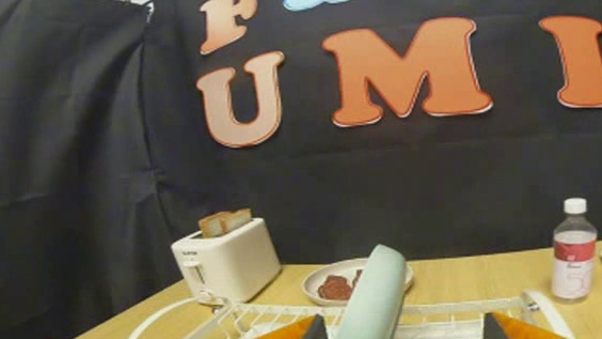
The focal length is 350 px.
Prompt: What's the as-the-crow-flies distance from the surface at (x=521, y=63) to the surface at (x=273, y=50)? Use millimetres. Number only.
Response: 562

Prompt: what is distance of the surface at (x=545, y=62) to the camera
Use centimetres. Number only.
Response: 54.6

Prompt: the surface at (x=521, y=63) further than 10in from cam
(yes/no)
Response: Yes

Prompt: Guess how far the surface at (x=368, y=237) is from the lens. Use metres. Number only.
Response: 0.760

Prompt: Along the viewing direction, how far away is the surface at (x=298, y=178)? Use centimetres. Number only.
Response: 81.9

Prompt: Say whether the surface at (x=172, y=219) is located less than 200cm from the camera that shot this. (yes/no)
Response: Yes

